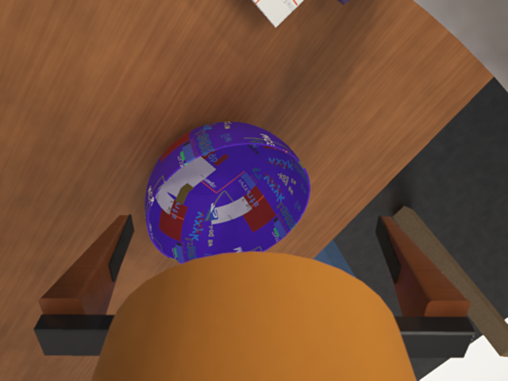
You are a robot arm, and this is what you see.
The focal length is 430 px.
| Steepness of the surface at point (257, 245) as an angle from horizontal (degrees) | 88 |
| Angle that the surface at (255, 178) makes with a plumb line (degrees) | 45 |
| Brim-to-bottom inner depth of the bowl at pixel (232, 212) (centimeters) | 8.7 |
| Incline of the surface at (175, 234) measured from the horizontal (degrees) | 73 |
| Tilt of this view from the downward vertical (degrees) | 46 |
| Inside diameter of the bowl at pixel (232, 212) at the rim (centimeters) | 18.0 |
